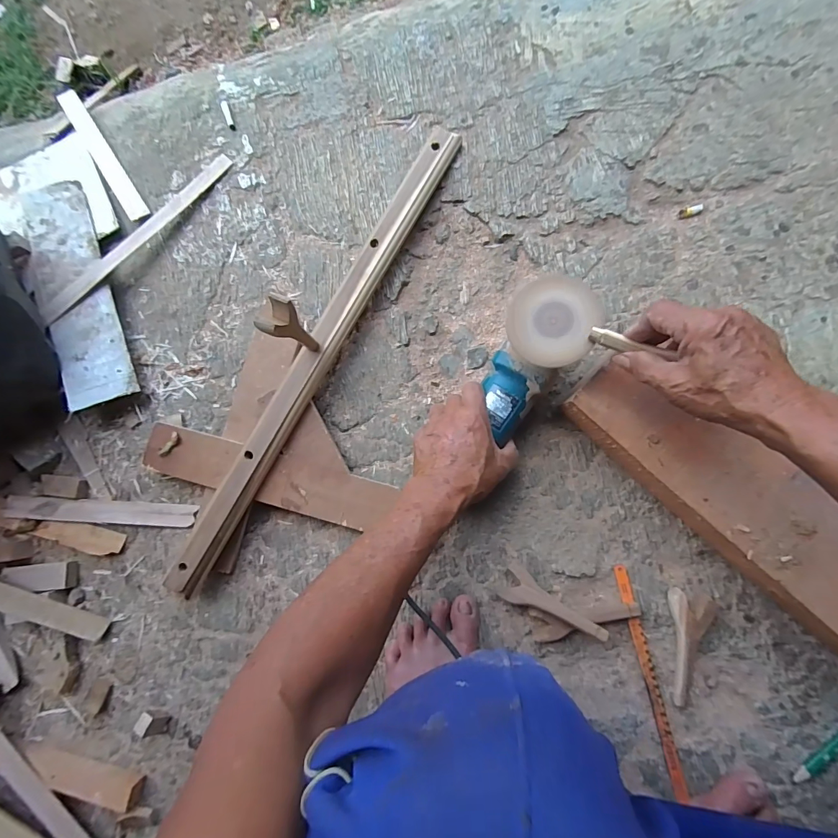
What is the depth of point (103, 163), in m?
0.603
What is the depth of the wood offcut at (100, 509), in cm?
53.4
